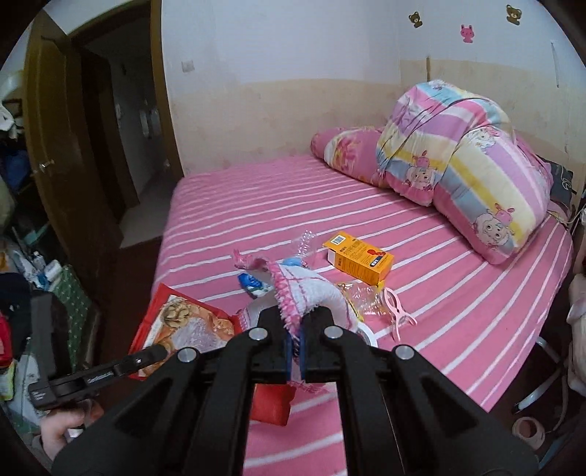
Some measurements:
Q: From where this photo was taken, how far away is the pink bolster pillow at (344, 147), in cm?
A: 97.5 cm
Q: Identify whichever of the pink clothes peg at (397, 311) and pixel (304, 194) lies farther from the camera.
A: pixel (304, 194)
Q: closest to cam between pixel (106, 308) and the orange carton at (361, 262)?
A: the orange carton at (361, 262)
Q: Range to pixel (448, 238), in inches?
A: 21.4 in
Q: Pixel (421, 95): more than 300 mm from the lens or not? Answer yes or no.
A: yes
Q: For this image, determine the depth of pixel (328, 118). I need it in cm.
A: 167.1 cm
